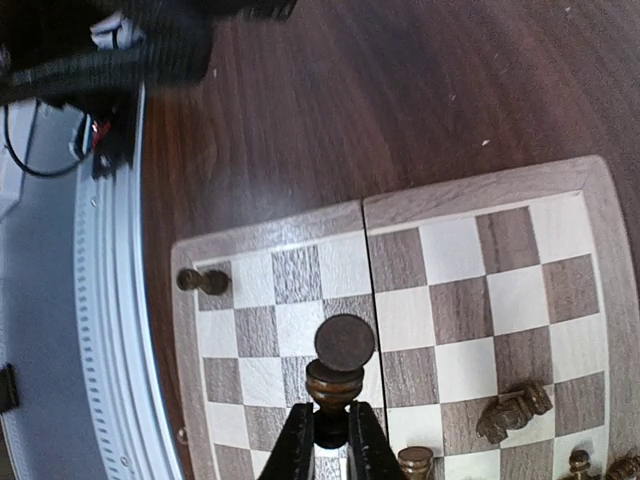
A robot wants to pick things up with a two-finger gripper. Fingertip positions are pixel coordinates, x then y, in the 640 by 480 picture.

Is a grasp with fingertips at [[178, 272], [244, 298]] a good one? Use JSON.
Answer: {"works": true}

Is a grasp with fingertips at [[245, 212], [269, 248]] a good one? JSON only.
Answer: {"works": false, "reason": "misses"}

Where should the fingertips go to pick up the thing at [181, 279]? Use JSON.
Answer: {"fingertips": [[195, 264], [226, 299]]}

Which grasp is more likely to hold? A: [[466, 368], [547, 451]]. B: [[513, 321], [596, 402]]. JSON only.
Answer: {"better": "A", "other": "misses"}

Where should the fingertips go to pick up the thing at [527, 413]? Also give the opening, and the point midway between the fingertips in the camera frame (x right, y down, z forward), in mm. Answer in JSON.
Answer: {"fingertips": [[493, 381], [527, 439]], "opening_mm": 39, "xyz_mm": [91, 85, 133]}

